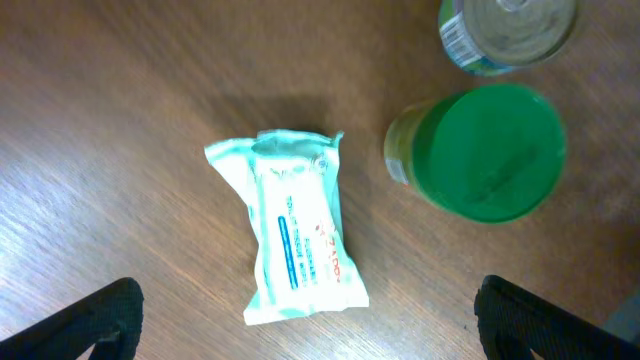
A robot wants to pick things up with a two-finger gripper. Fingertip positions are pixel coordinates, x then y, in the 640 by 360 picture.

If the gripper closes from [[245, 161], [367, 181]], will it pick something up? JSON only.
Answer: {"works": false, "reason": "finger_hits_object"}

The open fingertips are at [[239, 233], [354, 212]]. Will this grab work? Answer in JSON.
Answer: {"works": true}

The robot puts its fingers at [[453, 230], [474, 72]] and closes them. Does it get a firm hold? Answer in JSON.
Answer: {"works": true}

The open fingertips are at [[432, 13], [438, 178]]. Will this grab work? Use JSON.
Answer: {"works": false, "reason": "finger_hits_object"}

